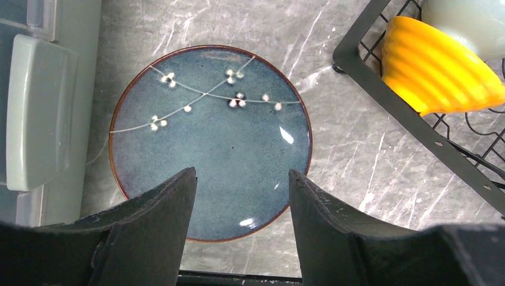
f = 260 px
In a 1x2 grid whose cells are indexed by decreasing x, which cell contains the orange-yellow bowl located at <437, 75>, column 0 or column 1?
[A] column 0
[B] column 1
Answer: [A]
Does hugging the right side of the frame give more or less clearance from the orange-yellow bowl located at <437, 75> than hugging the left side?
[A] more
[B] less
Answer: [B]
